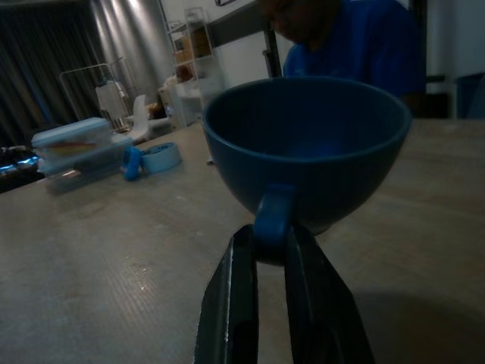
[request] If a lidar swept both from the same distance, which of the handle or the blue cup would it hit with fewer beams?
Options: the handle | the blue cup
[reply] the handle
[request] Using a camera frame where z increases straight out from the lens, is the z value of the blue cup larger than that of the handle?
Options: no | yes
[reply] yes
